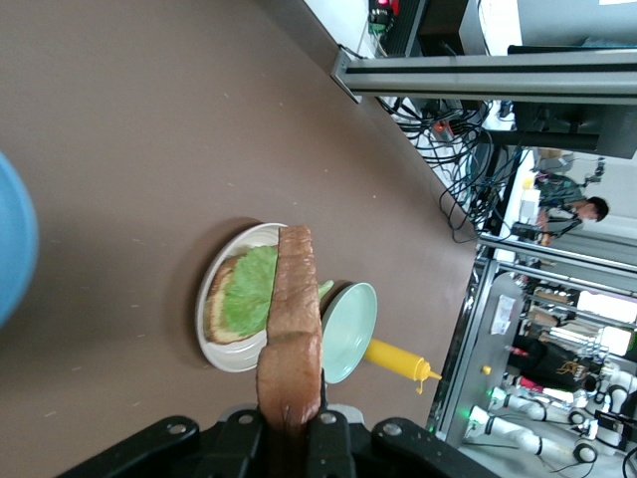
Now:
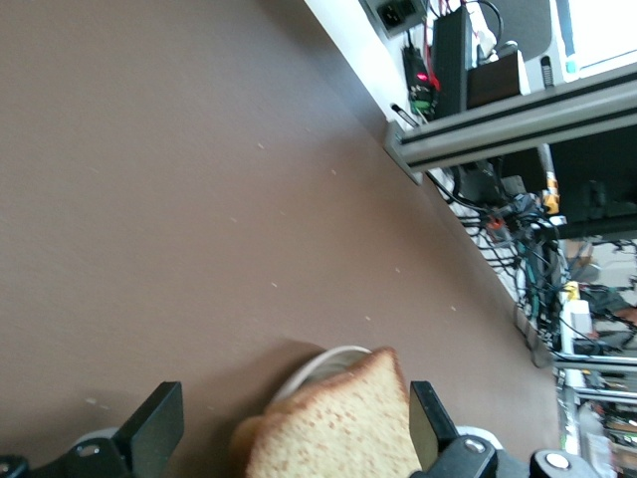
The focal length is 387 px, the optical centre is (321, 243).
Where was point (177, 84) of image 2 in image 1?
[172, 63]
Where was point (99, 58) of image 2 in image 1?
[127, 58]
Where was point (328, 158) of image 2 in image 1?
[278, 94]
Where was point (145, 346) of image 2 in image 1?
[157, 217]
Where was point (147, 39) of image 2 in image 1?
[153, 36]
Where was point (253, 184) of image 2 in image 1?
[219, 122]
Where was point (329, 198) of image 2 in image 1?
[275, 124]
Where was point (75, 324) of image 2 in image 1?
[125, 207]
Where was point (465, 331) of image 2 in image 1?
[383, 213]
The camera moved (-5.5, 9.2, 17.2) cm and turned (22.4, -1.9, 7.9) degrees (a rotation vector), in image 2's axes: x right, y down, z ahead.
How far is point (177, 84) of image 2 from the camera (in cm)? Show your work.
Same point in image 1: (172, 63)
Lens distortion: small
Without the rotation = (172, 63) rotated by (-22.4, 1.9, -7.9) degrees = (187, 245)
Shift in y = 245 − 84 = 161 px
Pixels from centre = 245 − 243 = 2 px
Depth = (focal length × move down − pixels from centre × move ahead) / shift = (387 × 9.2 − 2 × 17.2) / 161 = (3560.4 − 34.4) / 161 = 3526 / 161 = 21.9 cm
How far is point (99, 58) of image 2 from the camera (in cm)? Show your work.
Same point in image 1: (127, 58)
Lens distortion: small
Without the rotation = (127, 58) rotated by (-22.4, 1.9, -7.9) degrees = (147, 247)
Shift in y = 247 − 58 = 189 px
Pixels from centre = 247 − 243 = 4 px
Depth = (focal length × move down − pixels from centre × move ahead) / shift = (387 × 9.2 − 4 × 17.2) / 189 = (3560.4 − 68.8) / 189 = 3491.6 / 189 = 18.5 cm
